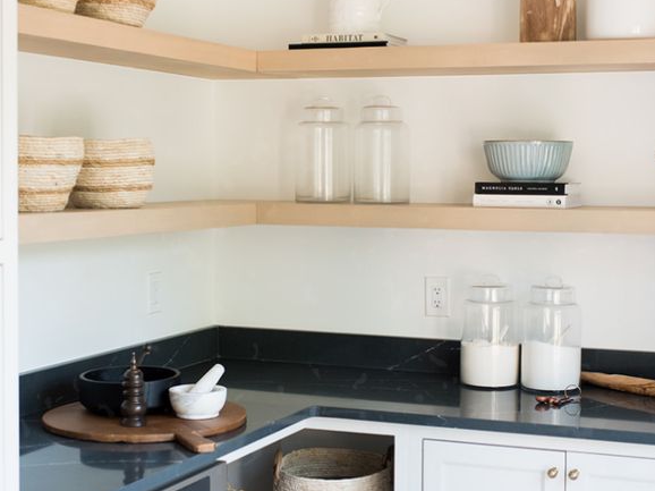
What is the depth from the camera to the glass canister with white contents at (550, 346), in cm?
303.9
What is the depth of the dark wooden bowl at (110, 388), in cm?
258.8
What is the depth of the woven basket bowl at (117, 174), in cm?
258.0
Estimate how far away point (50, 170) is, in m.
2.348
